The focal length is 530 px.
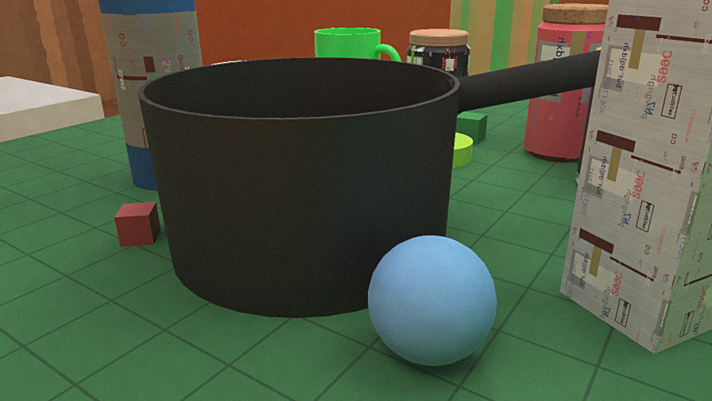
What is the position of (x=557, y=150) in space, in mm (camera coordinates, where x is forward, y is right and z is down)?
(523, 200, -49)

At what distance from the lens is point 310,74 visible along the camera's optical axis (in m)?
0.433

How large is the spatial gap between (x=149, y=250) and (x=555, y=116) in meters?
0.386

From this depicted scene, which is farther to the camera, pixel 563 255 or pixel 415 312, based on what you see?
pixel 563 255

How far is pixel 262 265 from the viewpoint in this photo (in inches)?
11.16

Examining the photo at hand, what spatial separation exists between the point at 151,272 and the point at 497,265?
228 mm

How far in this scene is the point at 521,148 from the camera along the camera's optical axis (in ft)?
1.890

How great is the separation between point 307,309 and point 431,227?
0.088m

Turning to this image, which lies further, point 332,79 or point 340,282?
point 332,79

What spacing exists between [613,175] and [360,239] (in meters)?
0.134

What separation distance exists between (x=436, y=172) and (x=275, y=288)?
0.113 meters

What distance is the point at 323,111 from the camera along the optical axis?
0.445m

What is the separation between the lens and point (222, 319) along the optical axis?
0.971 feet

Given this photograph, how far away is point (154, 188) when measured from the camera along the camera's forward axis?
0.473 metres

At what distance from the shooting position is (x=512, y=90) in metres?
0.332

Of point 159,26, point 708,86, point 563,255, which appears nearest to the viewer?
point 708,86

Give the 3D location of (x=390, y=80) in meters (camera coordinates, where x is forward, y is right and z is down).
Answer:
(0.414, 0.027, -0.094)

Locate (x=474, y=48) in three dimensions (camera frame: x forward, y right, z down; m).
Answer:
(1.989, 0.446, -0.575)

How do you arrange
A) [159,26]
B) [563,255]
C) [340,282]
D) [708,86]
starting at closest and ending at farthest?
[708,86], [340,282], [563,255], [159,26]

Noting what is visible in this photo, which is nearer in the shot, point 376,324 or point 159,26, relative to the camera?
point 376,324

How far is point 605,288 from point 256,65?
297mm

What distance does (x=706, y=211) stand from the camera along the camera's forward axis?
238mm

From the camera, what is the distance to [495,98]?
33.4 cm
